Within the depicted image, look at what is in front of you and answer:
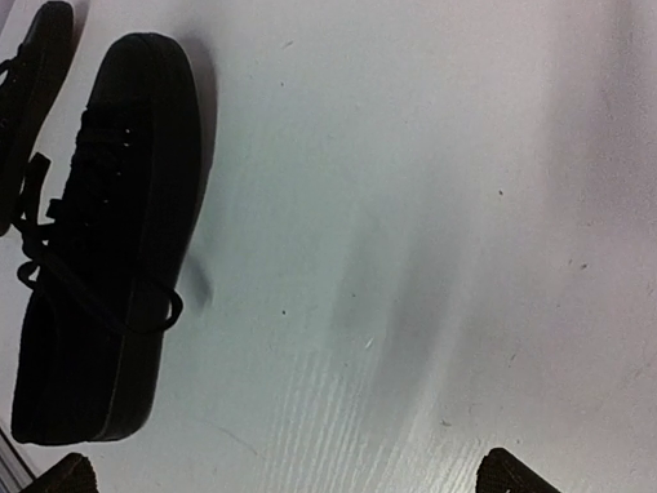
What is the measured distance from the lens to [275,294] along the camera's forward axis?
0.670 ft

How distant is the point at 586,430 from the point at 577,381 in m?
0.019

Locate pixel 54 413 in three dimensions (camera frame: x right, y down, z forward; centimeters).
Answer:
(-14.6, 9.1, 19.6)

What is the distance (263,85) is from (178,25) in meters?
0.107

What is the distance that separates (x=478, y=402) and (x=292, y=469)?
0.092 m

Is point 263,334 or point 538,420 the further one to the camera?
point 263,334

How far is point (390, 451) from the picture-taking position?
0.168m

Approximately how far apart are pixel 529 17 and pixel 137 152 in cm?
19.8

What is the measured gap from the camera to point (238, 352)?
211 millimetres

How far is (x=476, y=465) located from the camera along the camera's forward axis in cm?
15.1

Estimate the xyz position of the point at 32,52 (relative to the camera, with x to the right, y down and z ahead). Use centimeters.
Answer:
(-27.0, -18.5, 32.2)

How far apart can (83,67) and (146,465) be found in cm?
33.1

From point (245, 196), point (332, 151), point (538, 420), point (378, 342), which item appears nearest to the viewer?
point (538, 420)

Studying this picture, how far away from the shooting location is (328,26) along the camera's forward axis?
20.9 cm

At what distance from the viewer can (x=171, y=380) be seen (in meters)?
0.231

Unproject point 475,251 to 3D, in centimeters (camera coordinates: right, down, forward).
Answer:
(5.6, 0.2, 16.3)

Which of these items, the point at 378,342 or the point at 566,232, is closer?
the point at 566,232

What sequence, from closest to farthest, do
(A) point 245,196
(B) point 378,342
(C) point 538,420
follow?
(C) point 538,420 < (B) point 378,342 < (A) point 245,196

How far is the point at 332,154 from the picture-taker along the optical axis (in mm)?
198

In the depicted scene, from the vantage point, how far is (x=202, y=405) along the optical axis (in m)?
0.218

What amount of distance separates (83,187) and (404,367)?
18.6 centimetres

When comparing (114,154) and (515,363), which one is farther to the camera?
(114,154)

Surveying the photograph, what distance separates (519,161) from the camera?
15.8 cm
